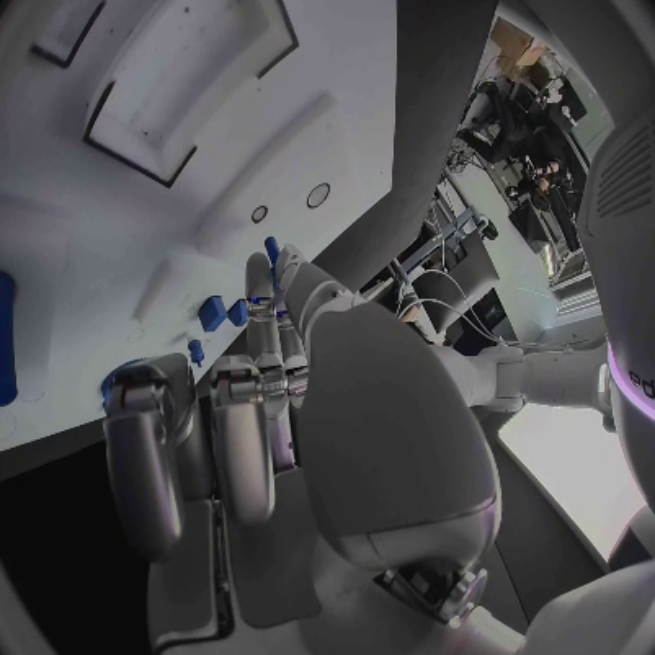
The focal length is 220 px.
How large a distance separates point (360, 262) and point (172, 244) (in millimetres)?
370

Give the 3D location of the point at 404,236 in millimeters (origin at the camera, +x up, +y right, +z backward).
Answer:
(177, 183, -489)

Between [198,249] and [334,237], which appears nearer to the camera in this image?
[198,249]

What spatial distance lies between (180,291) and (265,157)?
0.097 metres

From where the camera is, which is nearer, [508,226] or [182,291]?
[182,291]

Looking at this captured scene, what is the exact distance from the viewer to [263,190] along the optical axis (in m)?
0.126

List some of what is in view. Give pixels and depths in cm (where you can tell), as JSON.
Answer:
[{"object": "long blue bar", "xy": [0, 360]}, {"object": "board", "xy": [160, 237], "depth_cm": 10.1}]

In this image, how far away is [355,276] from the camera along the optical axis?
20.05 inches

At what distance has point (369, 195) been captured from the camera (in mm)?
232

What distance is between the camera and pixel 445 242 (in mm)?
1391

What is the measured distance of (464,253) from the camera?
4.486 ft

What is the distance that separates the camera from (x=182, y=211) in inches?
3.95

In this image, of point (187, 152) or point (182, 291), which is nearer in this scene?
point (187, 152)

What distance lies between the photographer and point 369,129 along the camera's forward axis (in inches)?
5.64

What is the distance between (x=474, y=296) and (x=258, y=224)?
1.645 meters

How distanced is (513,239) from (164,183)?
3118mm

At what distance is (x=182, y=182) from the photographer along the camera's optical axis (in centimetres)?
8.8

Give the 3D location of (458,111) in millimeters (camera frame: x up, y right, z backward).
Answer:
(202, 149, -181)
